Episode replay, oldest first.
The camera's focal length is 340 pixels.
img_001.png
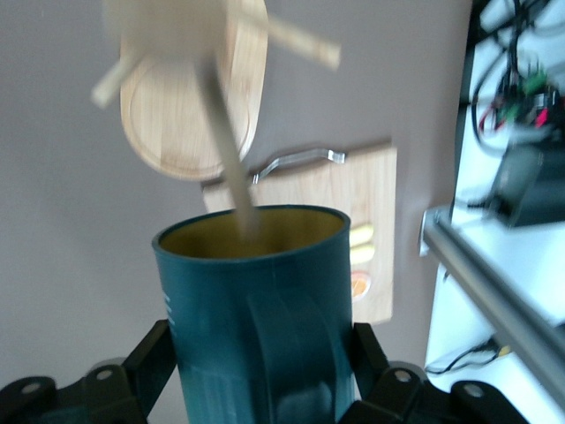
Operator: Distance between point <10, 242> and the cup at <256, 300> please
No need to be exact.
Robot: 44 centimeters
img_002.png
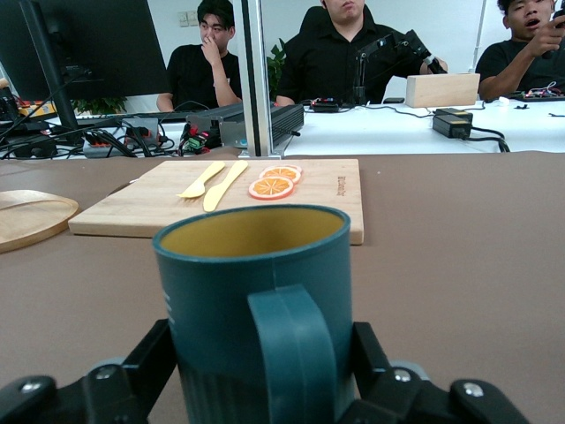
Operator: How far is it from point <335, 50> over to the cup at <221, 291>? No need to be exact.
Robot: 151 centimeters
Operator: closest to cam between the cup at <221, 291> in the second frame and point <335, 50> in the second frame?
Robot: the cup at <221, 291> in the second frame
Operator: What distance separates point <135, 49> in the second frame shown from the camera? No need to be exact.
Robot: 86 centimeters
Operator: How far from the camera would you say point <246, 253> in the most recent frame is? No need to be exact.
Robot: 17 centimeters
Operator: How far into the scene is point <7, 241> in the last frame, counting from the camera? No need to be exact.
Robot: 36 centimeters
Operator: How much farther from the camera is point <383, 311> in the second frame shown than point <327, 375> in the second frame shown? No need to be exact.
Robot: 15 centimeters
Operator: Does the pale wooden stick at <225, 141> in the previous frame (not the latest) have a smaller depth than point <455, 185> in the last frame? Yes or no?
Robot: yes
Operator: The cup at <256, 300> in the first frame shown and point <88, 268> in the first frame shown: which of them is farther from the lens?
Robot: point <88, 268> in the first frame shown
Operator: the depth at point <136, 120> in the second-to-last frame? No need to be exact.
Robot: 35 centimeters
